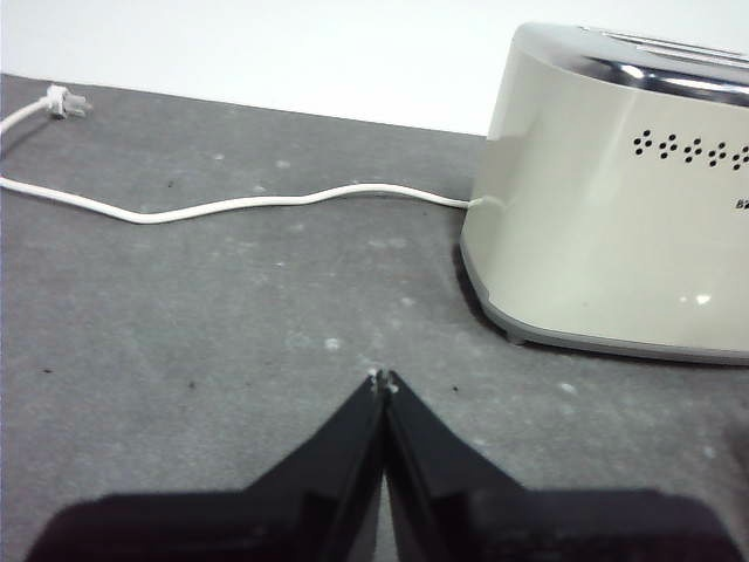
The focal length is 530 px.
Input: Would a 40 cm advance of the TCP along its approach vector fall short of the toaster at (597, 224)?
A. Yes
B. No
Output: B.
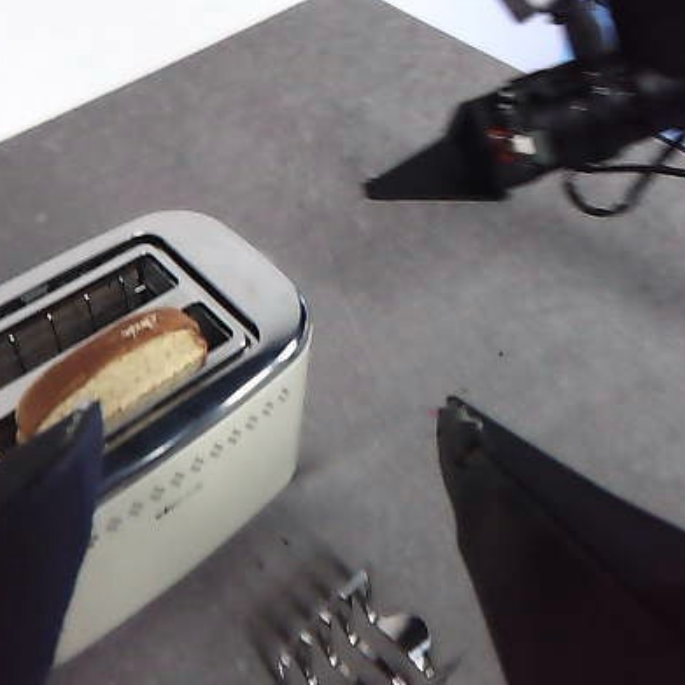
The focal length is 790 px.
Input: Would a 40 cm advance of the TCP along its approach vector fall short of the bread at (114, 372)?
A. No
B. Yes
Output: A.
